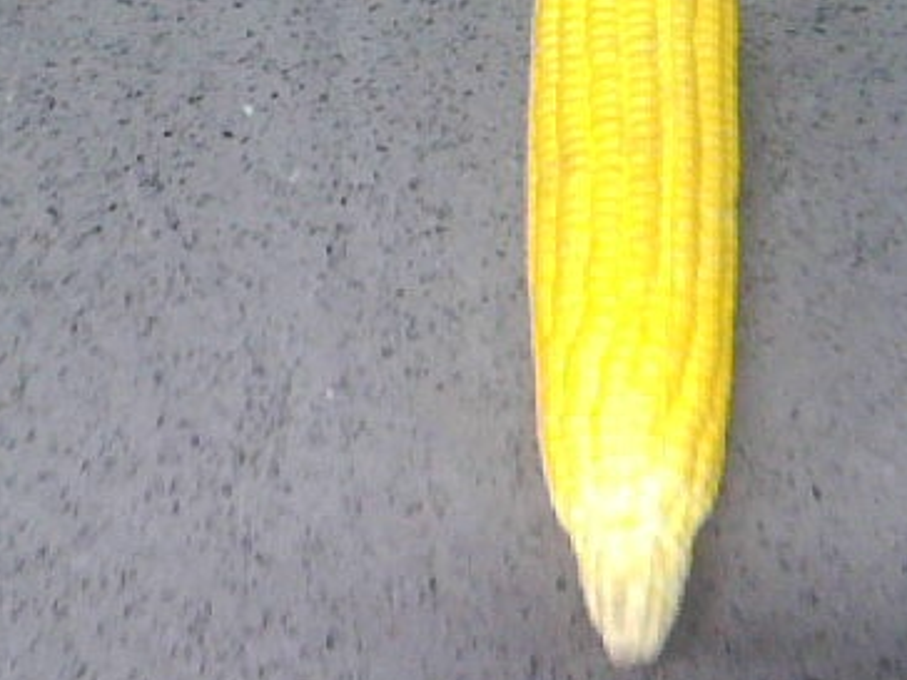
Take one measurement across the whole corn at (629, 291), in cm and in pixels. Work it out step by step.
Physical span ~ 4.8 cm
Endpoints: (529, 291), (738, 291)
Span in pixels = 738 - 529 = 209 px
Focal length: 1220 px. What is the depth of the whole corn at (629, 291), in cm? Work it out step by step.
Depth = focal length * physical span / span in pixels = 1220 * 4.8 / 209 = 28.0 cm
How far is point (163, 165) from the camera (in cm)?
32.4
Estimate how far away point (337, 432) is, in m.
0.301
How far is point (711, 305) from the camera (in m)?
0.273
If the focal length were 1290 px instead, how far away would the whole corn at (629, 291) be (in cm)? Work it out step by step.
Depth = focal length * physical span / span in pixels = 1290 * 4.8 / 209 = 29.6 cm
